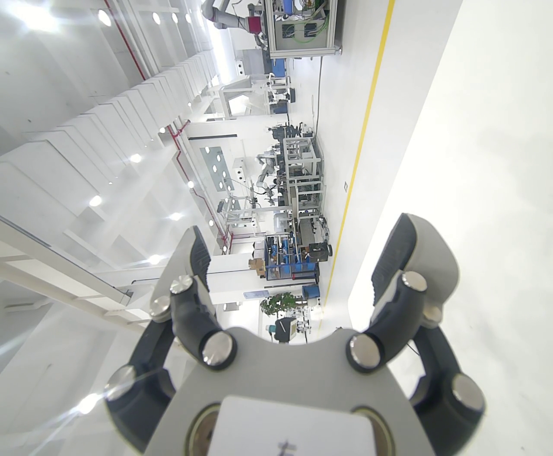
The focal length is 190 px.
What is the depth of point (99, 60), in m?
3.83
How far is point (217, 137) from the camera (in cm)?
625.7
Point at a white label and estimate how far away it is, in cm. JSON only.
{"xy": [250, 426], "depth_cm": 4.4}
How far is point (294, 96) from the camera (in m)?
5.56
